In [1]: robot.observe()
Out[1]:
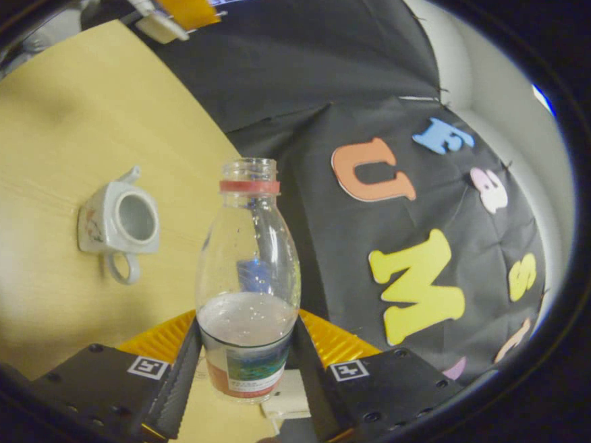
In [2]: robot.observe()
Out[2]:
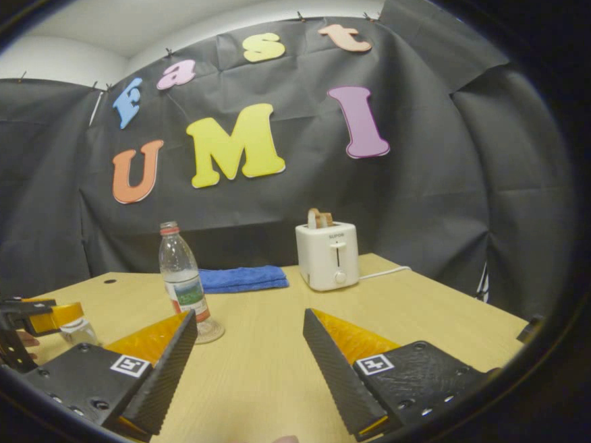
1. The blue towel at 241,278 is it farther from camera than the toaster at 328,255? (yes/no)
Yes.
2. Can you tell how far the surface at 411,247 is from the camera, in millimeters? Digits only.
686
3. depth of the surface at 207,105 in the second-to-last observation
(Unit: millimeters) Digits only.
801
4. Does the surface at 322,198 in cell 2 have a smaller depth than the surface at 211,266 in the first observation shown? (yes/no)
No.
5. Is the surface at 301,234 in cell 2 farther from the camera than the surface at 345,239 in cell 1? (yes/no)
No.
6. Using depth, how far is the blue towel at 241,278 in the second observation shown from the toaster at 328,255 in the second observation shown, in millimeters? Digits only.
269
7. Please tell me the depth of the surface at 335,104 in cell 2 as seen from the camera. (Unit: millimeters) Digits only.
692
